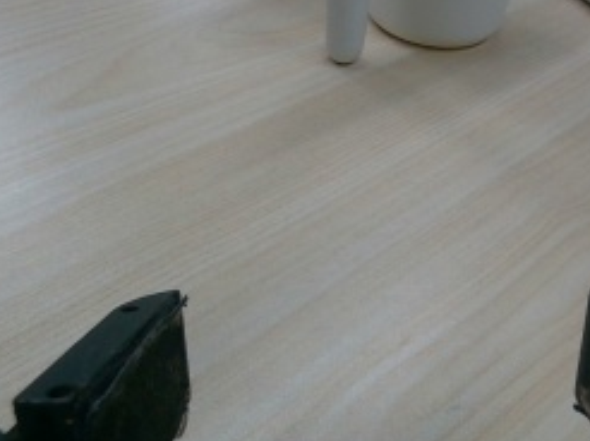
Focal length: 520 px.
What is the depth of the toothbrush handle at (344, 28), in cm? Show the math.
True span ≈ 1.7 cm
Opposite edges: (327, 28), (365, 28)
Apparent span = 365 − 327 = 38 px
Depth = focal length × true span ÷ apparent span = 520 × 1.7 ÷ 38 = 23.3 cm
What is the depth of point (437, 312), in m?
0.16
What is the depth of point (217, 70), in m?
0.23
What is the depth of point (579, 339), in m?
0.16
